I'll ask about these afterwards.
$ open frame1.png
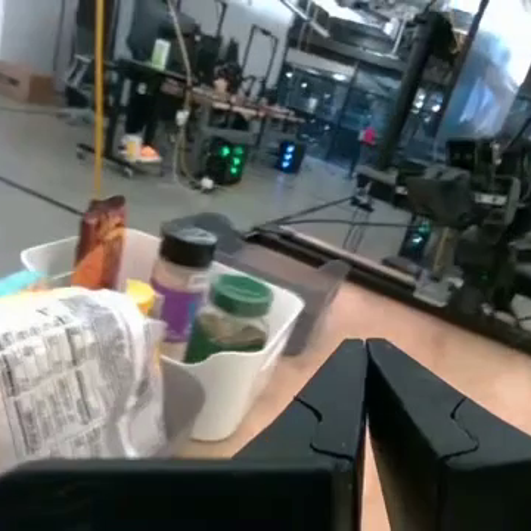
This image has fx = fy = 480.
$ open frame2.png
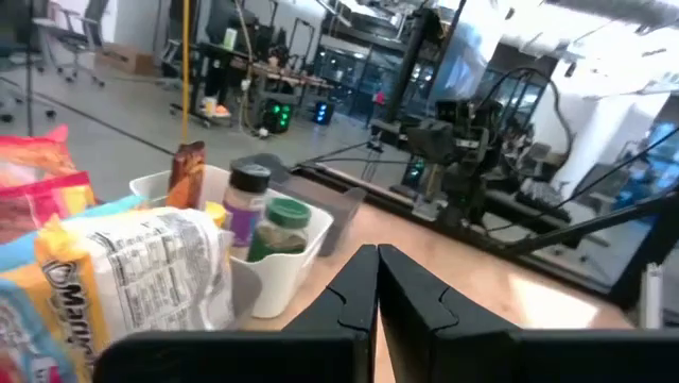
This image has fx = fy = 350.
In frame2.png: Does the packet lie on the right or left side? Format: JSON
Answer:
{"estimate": "left"}
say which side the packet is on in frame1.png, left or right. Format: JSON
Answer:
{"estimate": "left"}
